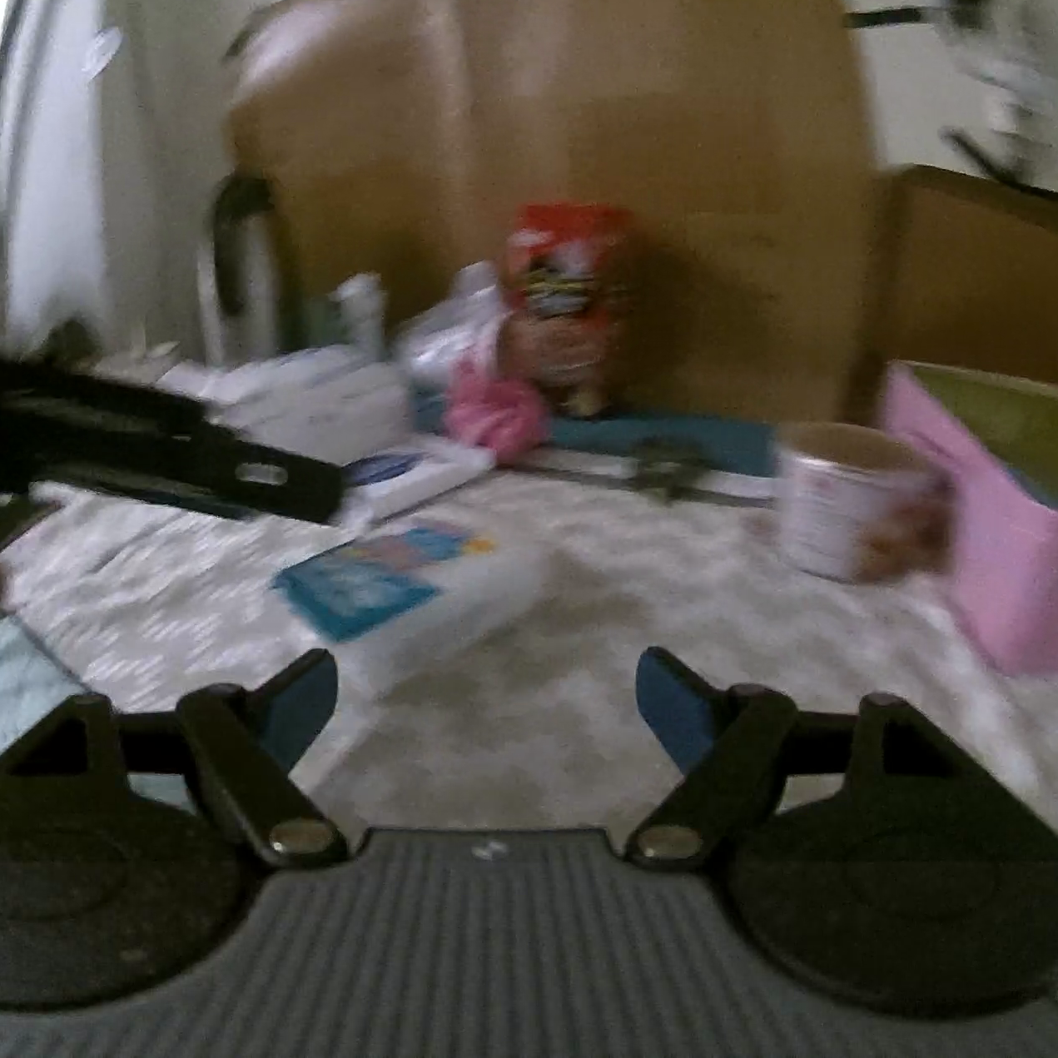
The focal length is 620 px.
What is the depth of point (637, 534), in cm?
31.4
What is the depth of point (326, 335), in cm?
63.7
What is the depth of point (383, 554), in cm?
24.1
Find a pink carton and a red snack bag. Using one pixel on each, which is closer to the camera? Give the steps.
Pink carton: at (1011, 598), depth ≈ 17.4 cm
Red snack bag: at (563, 251), depth ≈ 48.4 cm
Depths: 17.4 < 48.4
Closer to the camera: pink carton
